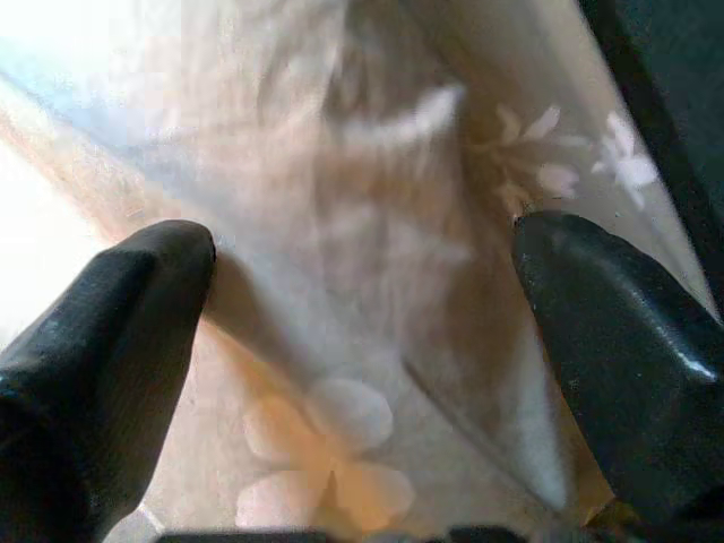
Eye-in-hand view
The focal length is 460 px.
Query: Verify: the surface at (696,33) has smaller depth from the camera than the surface at (125,510). Yes or no?
Result: no
Query: From where this photo was taken, how far away is the surface at (386,236)? Use metres. Just the number.
Result: 0.107
Query: Let me know the depth of the surface at (464,249). Use metres. Just the number.
Result: 0.113
Query: How far back from the lens is the surface at (182,48)? Use metres. Just the number.
Result: 0.107
Query: What's the distance between the surface at (182,48) and the surface at (286,364)? Use metres. Just the number.
Result: 0.078
